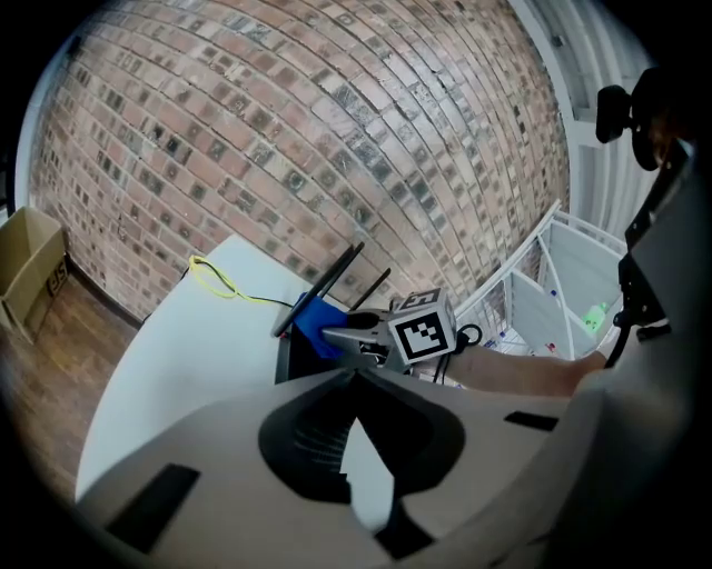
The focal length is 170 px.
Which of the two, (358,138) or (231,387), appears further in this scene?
(358,138)

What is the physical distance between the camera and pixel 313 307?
0.277 meters

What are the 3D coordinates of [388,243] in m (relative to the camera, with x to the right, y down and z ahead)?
(0.107, -0.128, 0.547)

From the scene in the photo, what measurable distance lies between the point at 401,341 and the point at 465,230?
618mm

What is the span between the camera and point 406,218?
510mm

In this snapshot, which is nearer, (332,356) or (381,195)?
(332,356)

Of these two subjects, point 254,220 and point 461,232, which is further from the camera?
point 461,232

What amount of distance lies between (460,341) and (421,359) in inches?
2.81

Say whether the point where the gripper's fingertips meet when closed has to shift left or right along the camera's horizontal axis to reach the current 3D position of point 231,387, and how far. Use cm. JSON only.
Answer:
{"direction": "left", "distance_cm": 17.5}

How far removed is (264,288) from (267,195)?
0.806 feet

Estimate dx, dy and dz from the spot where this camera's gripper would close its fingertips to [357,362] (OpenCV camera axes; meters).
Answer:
(-0.006, 0.130, 0.246)

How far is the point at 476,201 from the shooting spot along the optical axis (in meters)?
0.530

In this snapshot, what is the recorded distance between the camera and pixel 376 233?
0.517 m

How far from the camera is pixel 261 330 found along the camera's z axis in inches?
11.01

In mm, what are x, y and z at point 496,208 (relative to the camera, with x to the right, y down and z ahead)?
(603, -318, 564)

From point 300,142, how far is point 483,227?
0.740m

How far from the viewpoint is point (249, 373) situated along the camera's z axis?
0.206m

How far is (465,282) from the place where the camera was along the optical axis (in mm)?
760

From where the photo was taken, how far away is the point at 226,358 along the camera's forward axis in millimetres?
194

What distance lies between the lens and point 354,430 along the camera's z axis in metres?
0.256

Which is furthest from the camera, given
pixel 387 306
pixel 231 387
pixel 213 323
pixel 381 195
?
pixel 387 306

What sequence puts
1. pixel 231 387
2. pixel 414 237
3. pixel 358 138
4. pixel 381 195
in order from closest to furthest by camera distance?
pixel 231 387 < pixel 358 138 < pixel 381 195 < pixel 414 237

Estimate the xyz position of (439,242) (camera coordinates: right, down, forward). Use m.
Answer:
(0.317, -0.150, 0.592)

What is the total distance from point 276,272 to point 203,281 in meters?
0.215

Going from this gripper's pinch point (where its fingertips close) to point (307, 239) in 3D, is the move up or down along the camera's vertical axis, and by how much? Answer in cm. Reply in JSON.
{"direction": "up", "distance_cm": 17.9}

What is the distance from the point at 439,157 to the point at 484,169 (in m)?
0.221

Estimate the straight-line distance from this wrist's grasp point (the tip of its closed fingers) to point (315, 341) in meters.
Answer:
0.180
